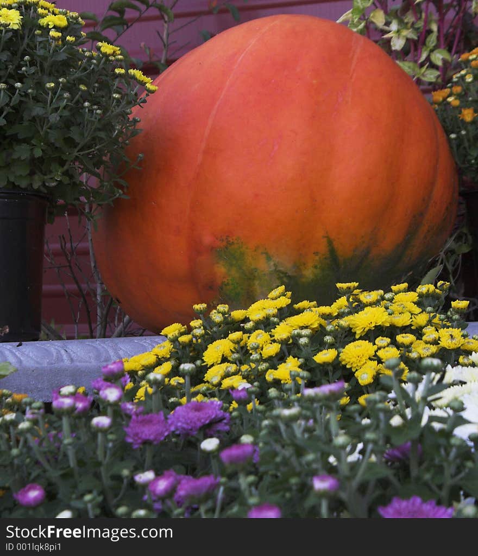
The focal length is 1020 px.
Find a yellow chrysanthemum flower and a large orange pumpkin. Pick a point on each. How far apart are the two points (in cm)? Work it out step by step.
Yellow chrysanthemum flower: at (368, 320), depth ≈ 114.0 cm
Large orange pumpkin: at (277, 173), depth ≈ 143.1 cm
Gap across the image ≈ 21.5 cm
Depth gap = 143.1 − 114.0 = 29.1 cm
Straight-line distance = √(gap across the image² + depth gap²) = √(21.5² + 29.1²) = 36.2 cm
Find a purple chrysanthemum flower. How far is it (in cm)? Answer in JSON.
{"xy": [414, 509], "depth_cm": 69.6}
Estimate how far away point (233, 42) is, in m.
1.58
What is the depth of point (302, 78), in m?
1.48
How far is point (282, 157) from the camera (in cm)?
143.4
